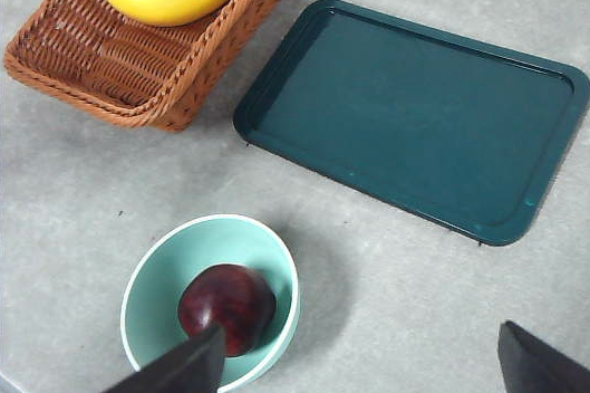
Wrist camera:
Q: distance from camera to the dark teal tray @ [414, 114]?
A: It's about 16 inches away.
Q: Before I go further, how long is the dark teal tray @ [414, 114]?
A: My estimate is 11 inches.
